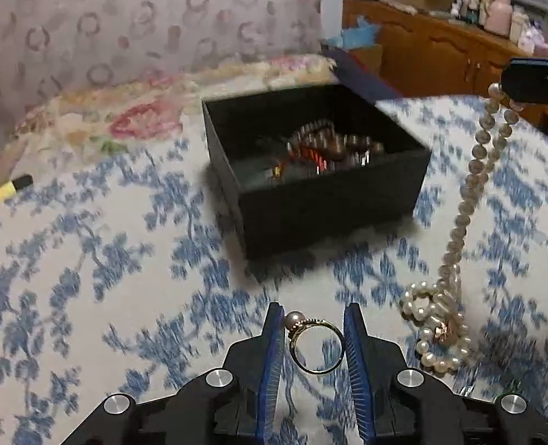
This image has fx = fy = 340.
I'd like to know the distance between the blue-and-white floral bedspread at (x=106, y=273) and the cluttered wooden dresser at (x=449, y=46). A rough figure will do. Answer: About 168 centimeters
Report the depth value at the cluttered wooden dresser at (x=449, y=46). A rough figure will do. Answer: About 131 centimeters
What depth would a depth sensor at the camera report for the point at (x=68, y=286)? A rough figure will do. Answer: About 20 centimeters
